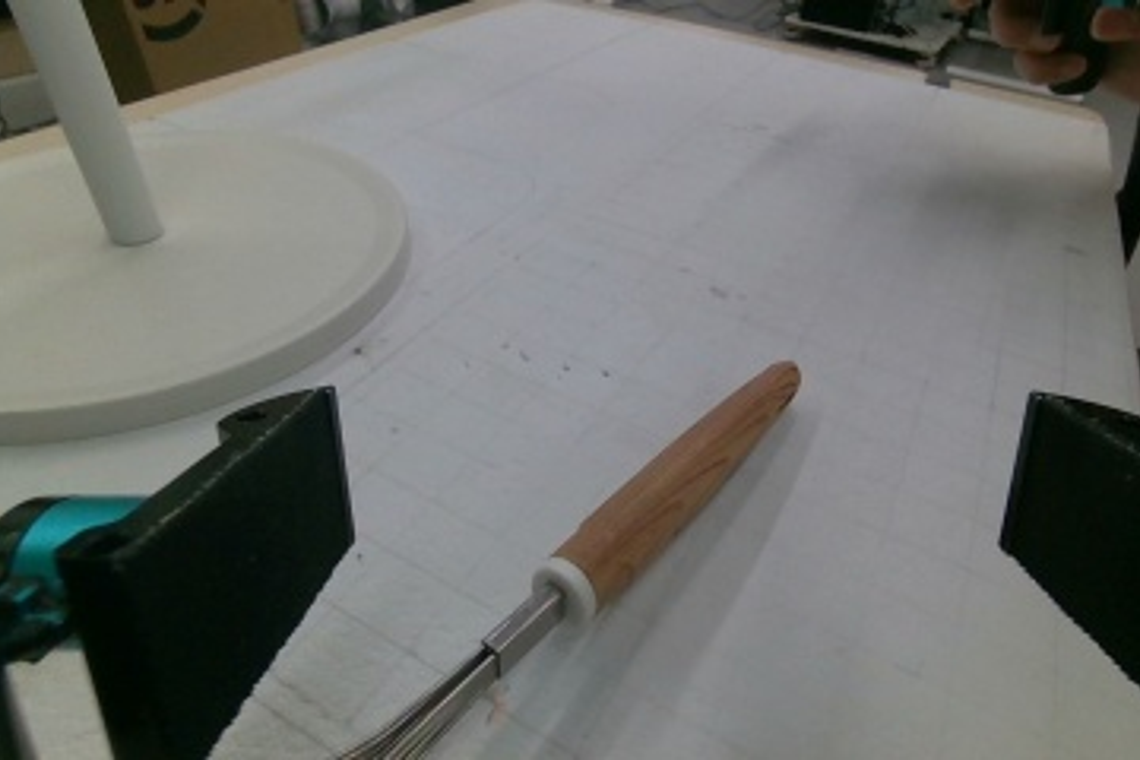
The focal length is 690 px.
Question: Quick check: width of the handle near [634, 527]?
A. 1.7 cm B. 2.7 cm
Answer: A

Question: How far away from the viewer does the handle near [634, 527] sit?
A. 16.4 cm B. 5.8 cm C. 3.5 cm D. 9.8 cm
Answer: A

